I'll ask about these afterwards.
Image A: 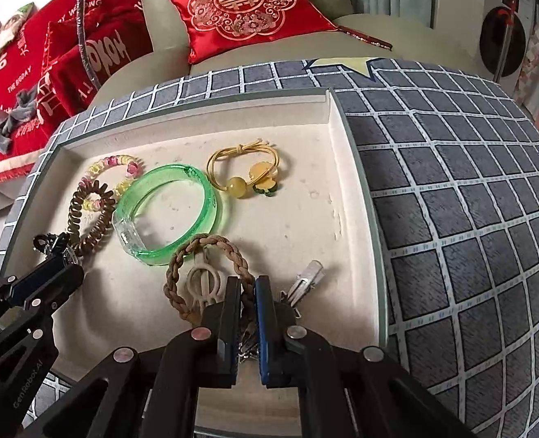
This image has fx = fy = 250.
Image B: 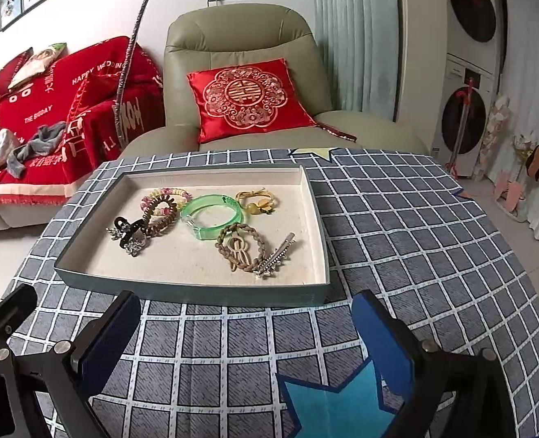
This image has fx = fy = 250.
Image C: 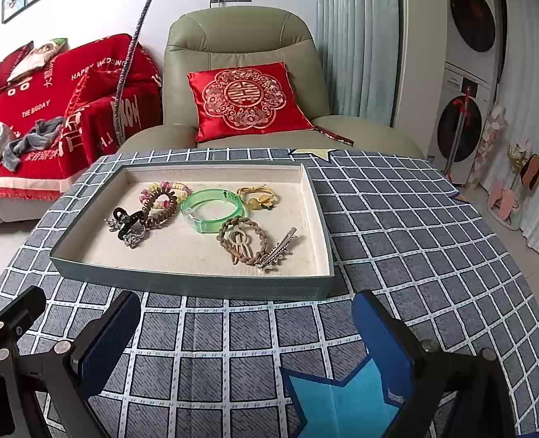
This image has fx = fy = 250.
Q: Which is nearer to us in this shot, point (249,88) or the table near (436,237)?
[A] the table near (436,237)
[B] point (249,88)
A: A
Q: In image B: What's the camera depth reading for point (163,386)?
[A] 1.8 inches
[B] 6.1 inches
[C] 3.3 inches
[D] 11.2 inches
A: B
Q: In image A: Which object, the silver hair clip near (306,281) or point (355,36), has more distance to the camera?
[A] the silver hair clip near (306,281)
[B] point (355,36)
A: B
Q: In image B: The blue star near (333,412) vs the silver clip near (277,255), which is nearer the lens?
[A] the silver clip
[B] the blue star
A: B
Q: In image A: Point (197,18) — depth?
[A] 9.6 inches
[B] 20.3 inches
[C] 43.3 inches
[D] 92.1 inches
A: B
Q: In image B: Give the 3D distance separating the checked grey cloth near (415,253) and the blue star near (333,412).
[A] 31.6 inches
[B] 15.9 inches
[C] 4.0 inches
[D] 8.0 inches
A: D
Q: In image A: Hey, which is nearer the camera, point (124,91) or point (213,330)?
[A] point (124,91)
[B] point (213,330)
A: B
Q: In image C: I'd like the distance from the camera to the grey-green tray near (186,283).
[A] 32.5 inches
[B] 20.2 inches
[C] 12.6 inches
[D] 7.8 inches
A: D
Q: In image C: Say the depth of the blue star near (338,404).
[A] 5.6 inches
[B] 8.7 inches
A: A
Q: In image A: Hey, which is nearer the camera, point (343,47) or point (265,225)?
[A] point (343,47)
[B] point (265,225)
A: B
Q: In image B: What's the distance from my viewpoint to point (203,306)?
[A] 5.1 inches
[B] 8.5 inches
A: B
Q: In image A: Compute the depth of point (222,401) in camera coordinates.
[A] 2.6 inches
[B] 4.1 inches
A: B
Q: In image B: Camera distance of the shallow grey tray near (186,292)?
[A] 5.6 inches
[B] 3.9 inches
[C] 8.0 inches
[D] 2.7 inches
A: C
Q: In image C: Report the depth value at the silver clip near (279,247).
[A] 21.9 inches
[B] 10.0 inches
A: B
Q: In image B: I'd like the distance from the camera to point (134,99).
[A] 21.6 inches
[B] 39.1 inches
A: B
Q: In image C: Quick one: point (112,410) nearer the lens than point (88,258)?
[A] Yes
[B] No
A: A
